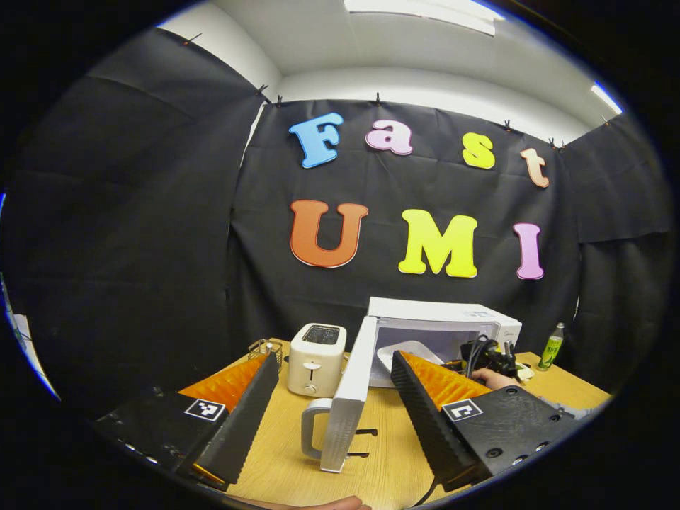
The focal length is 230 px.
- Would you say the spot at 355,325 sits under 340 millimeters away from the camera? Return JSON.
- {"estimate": false}
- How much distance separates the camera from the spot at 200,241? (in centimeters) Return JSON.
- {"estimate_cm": 70.1}
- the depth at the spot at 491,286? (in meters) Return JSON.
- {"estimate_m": 0.785}
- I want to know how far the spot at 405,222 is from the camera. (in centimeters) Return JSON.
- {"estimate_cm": 87.1}
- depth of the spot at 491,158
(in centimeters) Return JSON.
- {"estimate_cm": 85.1}
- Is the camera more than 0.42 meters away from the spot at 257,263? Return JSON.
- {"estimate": true}
